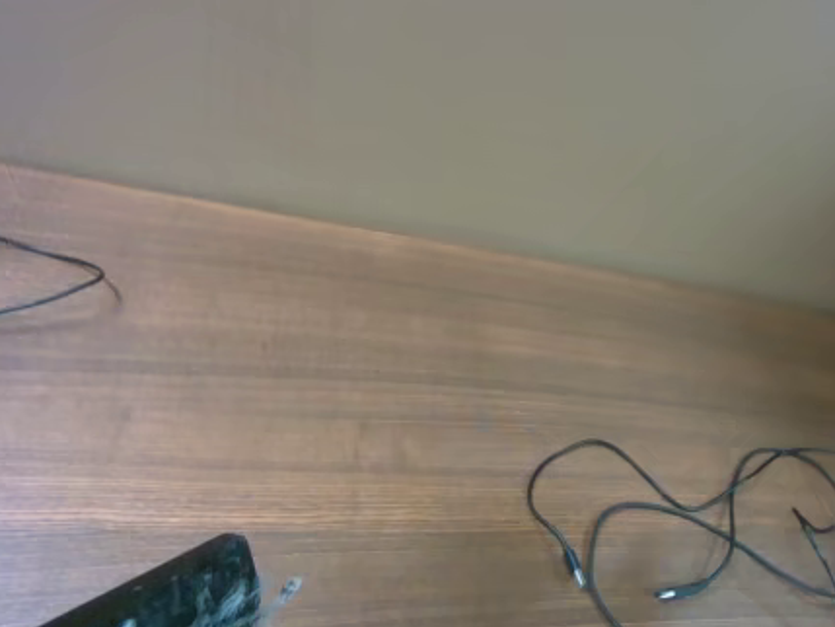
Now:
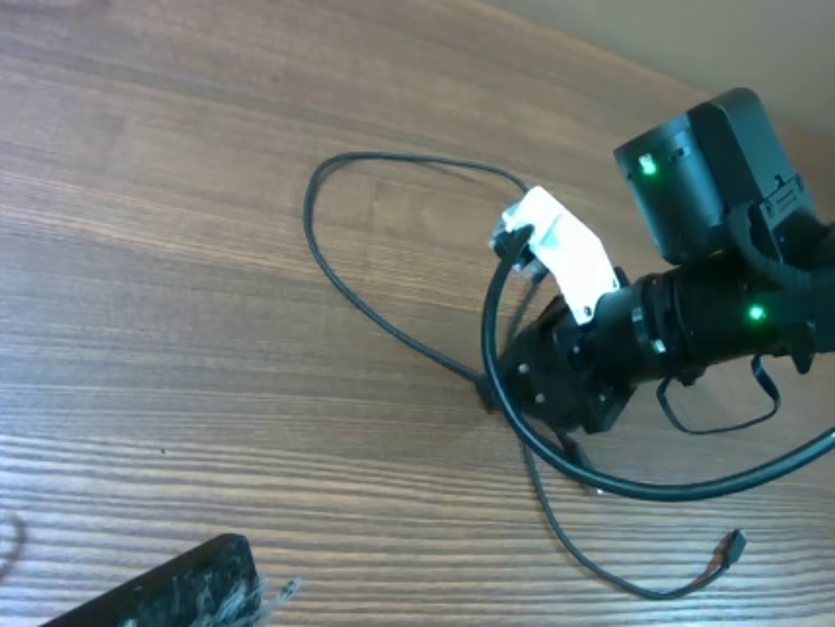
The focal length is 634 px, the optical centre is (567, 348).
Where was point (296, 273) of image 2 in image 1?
[290, 525]
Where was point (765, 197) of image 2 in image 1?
moved
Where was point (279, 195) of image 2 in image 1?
[271, 452]
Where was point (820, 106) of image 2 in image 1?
[757, 275]
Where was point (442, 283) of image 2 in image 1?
[428, 509]
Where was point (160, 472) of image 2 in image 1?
out of view
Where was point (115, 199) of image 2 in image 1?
[122, 484]
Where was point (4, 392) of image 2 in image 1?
out of view
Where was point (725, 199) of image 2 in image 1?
moved
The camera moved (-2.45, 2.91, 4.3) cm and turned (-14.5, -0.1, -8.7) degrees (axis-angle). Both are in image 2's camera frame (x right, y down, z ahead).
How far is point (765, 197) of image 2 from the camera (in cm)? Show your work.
In image 1: it moved, so can't triangulate
Depth by eye: about 27.7 cm
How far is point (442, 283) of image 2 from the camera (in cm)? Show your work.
In image 1: (428, 509)
Lens distortion: small
Corrected for the turn = (428, 509) rotated by (14.5, 0.1, 8.7) degrees = (423, 324)
Disparity in y = 324 - 283 = 41 px
Pixels from centre = 324 - 348 = -24 px
Depth = (focal length * move down - pixels from centre * move ahead) / disparity = (634 * 2.91 - (-24) * 4.3) / 41 = (1844.94 - (-103.2)) / 41 = 1948.14 / 41 = 47.5 cm
